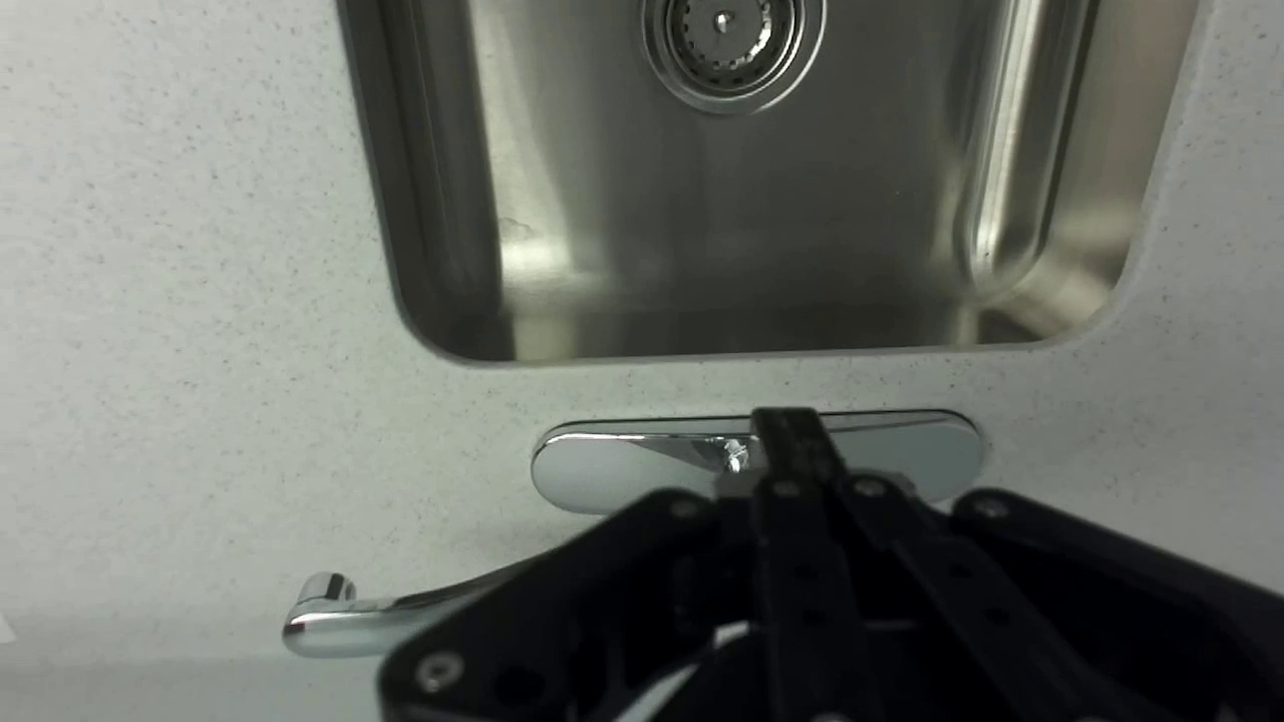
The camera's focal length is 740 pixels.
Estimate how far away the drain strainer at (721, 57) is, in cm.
47.8
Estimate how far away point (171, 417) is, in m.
0.405
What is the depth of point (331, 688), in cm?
46.7
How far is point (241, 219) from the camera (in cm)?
35.7
